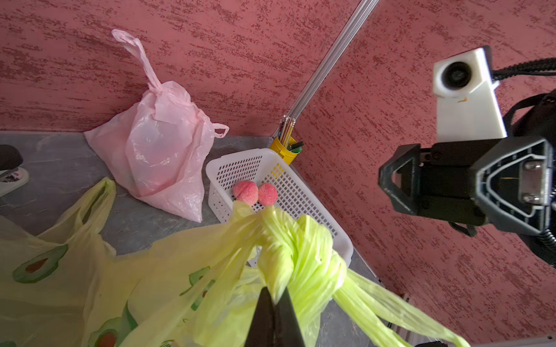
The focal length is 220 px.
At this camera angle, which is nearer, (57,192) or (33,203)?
(33,203)

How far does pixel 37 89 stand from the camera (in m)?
0.38

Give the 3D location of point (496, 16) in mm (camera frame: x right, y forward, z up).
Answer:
(544, 558, 369)

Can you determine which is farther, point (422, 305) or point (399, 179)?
point (422, 305)

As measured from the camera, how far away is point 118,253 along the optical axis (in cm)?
35.8

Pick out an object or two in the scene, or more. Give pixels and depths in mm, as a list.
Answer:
- white basket (288, 182): 638 mm
- knot (301, 248): 101 mm

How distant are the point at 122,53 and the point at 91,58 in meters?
0.05

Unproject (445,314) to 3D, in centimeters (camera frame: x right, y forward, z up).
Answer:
(51.2, 68.7, -40.4)

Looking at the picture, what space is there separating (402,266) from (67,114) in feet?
3.23

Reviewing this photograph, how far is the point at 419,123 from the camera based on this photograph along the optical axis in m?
0.68

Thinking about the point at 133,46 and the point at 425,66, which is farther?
the point at 425,66

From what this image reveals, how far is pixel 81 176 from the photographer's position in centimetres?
40.3

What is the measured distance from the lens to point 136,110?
0.43 metres

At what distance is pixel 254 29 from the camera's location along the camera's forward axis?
545 mm

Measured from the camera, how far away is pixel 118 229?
0.38 m

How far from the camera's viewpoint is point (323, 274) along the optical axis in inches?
3.88

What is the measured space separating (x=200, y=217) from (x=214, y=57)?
0.36 metres

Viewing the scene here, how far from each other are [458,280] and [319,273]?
2.621 feet
